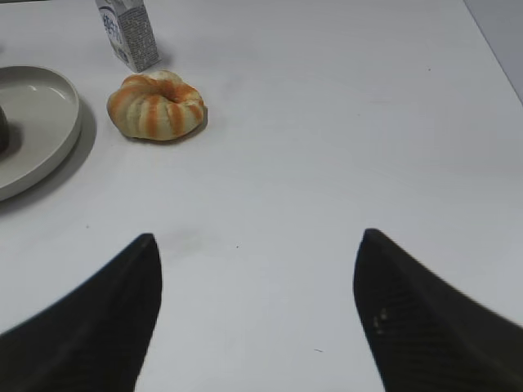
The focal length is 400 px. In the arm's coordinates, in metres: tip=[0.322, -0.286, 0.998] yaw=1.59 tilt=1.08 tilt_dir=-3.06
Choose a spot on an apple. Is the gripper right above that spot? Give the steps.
Apple: pixel (4, 130)
Where the gripper would land: below the image
Error right in the image: about -0.291 m
Error up in the image: about 0.260 m
Image right, in the arm's axes = (cos(yaw), sin(yaw)) = (cos(1.59), sin(1.59)) = (-0.019, 1.000)
Image up, in the arm's axes = (-sin(yaw), cos(yaw)) = (-1.000, -0.019)
Move = error right * image right + error up * image up = -0.291 * (-0.019, 1.000) + 0.260 * (-1.000, -0.019) = (-0.254, -0.296) m
Target = tip + move = (0.322, -0.286) + (-0.254, -0.296) = (0.068, -0.582) m
Distance to move = sqrt((-0.254)^2 + (-0.296)^2) = 0.390 m
Lined up (within 0.02 m)? 0.390 >= 0.02, so no
